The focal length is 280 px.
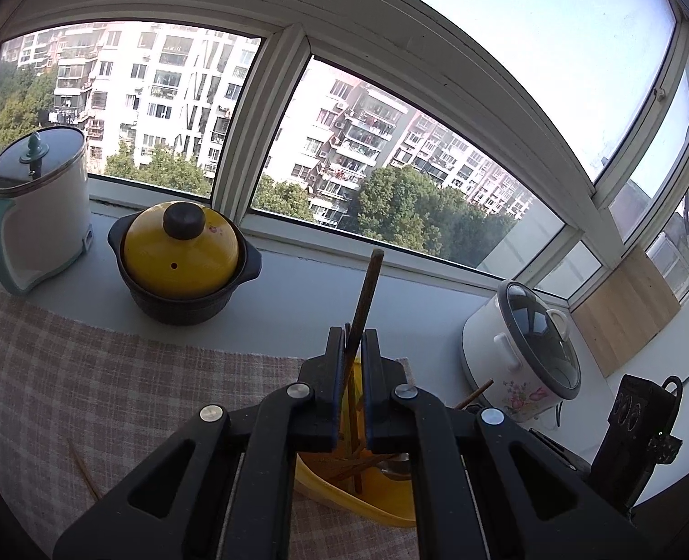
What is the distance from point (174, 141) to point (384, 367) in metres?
0.446

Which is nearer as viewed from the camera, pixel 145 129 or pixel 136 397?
pixel 136 397

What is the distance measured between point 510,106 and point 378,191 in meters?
0.284

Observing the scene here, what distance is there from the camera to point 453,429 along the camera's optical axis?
0.225 ft

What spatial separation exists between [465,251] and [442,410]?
0.677m

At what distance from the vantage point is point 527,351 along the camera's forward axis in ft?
1.138

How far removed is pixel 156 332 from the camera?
27.7 cm

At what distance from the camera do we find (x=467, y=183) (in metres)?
0.507

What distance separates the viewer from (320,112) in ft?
1.178

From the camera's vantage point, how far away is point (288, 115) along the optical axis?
1.157ft

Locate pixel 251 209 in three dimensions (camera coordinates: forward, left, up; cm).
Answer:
(46.5, 16.5, 12.3)

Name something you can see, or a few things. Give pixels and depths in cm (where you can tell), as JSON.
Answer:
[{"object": "loose chopstick", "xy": [83, 469]}, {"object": "wooden board", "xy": [624, 306]}, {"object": "yellow-lidded black pot", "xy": [181, 256], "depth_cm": 25.3}, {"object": "brown chopstick", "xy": [367, 288]}, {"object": "chequered mat", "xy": [124, 388]}, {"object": "white kettle", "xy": [38, 206]}]

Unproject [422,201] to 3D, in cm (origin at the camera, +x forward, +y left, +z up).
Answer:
(52.6, -15.5, 15.5)

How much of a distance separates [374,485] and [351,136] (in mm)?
472

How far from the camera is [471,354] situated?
0.444 m

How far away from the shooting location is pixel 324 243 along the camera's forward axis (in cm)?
51.6

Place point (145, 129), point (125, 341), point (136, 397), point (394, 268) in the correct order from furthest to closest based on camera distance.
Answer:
1. point (394, 268)
2. point (145, 129)
3. point (125, 341)
4. point (136, 397)

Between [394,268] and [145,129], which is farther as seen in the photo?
[394,268]
